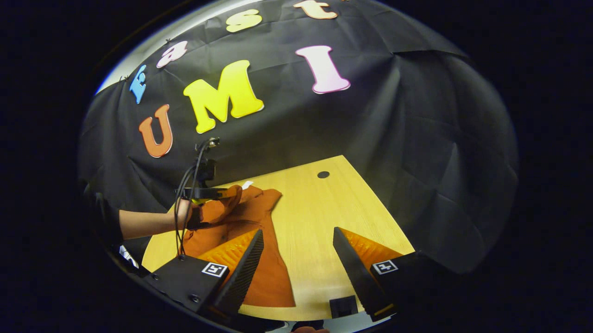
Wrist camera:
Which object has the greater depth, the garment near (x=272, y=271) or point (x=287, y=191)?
Point (x=287, y=191) is more distant.

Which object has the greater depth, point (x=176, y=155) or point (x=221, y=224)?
It's point (x=176, y=155).

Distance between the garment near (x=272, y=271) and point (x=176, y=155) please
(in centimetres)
About 79.2 centimetres apart.

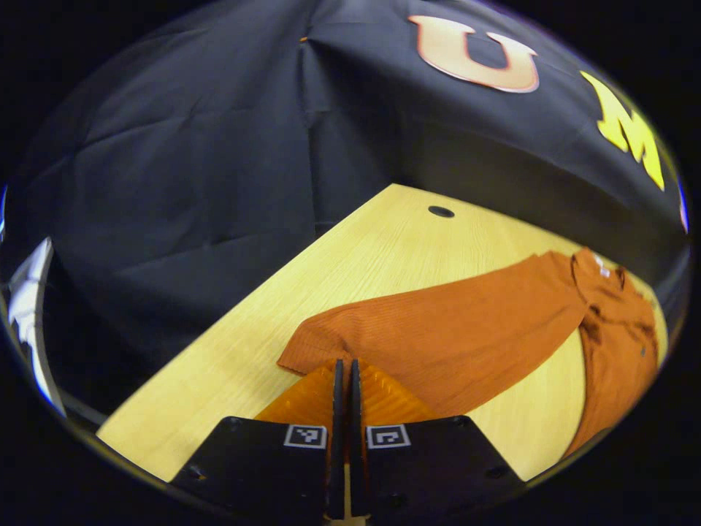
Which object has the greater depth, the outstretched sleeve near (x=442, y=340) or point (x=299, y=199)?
Point (x=299, y=199) is more distant.

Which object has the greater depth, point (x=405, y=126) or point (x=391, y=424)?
It's point (x=405, y=126).

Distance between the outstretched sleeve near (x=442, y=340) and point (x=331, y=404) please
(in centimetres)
About 11.6 centimetres apart.

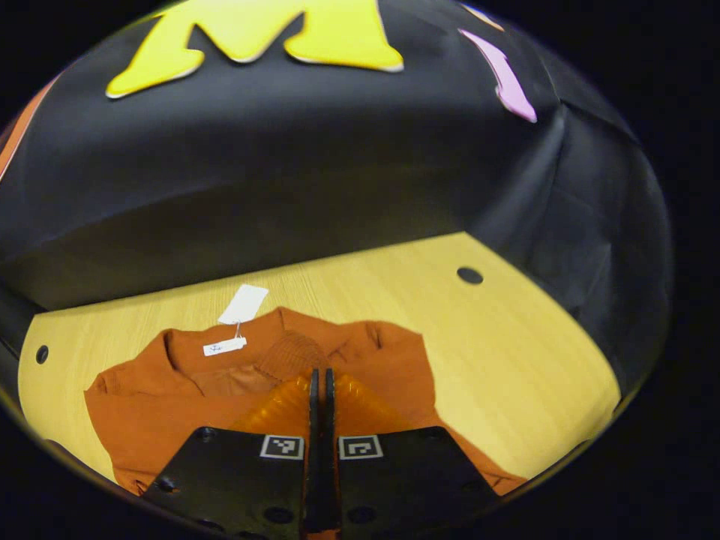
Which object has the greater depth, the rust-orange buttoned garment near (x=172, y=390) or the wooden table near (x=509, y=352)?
The wooden table is more distant.

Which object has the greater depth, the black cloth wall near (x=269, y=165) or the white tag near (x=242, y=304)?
It's the white tag.

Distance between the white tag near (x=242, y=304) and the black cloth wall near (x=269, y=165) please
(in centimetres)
About 20.3 centimetres apart.

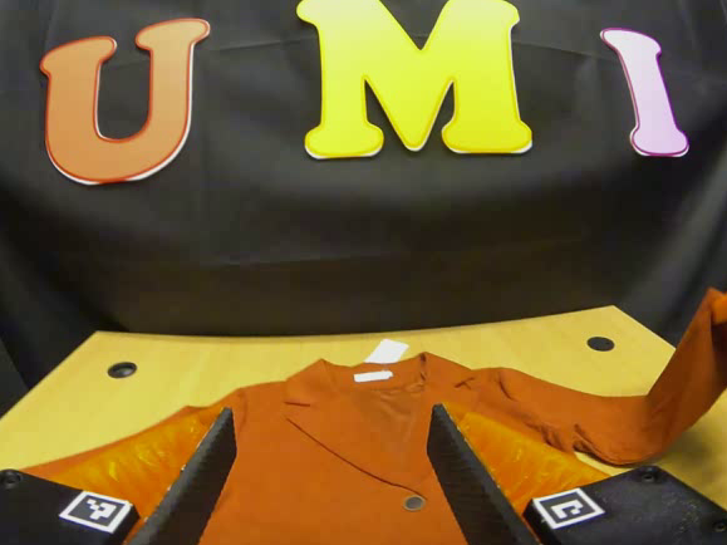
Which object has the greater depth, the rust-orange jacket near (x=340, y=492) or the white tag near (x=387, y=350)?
The white tag is more distant.

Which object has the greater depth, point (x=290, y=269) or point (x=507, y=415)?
It's point (x=290, y=269).

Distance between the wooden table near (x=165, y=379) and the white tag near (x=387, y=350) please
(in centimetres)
About 34.8 centimetres apart.

